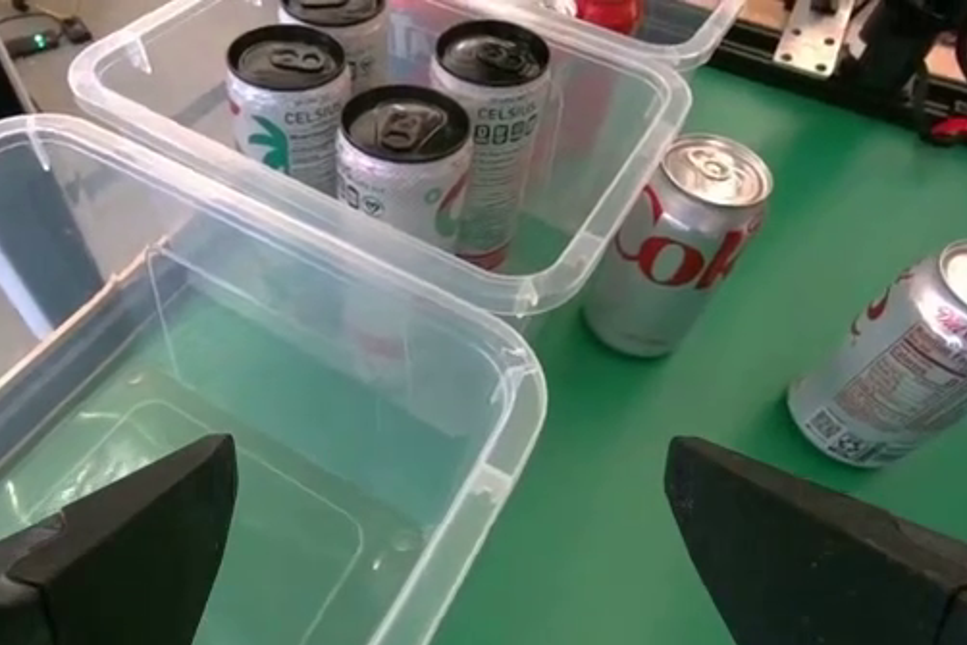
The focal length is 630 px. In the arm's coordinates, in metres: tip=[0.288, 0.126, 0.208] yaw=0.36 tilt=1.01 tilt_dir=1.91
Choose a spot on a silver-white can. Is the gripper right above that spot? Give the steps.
Silver-white can: pixel (403, 135)
Where the gripper would land: (430, 583)
Gap right in the image ~ -0.006 m
Gap up in the image ~ 0.175 m
Image right, in the arm's axes = (cos(yaw), sin(yaw)) = (cos(0.36), sin(0.36)) = (0.936, 0.352)
Image up, in the arm's axes = (-sin(yaw), cos(yaw)) = (-0.352, 0.936)
Move = gap right * image right + gap up * image up = -0.006 * (0.936, 0.352) + 0.175 * (-0.352, 0.936) = (-0.067, 0.162) m
New position = tip + move = (0.288, 0.126) + (-0.067, 0.162) = (0.221, 0.288) m
Length of the move = sqrt((-0.067)**2 + 0.162**2) = 0.175 m
Lined up (within 0.02 m)? 0.175 >= 0.02, so no
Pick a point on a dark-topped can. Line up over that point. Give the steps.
Dark-topped can: pixel (494, 56)
Where the gripper would land: (430, 583)
Gap right in the image ~ 0.037 m
Gap up in the image ~ 0.237 m
Image right, in the arm's axes = (cos(yaw), sin(yaw)) = (cos(0.36), sin(0.36)) = (0.936, 0.352)
Image up, in the arm's axes = (-sin(yaw), cos(yaw)) = (-0.352, 0.936)
Move = gap right * image right + gap up * image up = 0.037 * (0.936, 0.352) + 0.237 * (-0.352, 0.936) = (-0.049, 0.235) m
New position = tip + move = (0.288, 0.126) + (-0.049, 0.235) = (0.239, 0.361) m
Length of the move = sqrt((-0.049)**2 + 0.235**2) = 0.240 m
Already lined up (within 0.02 m)? 0.240 >= 0.02, so no
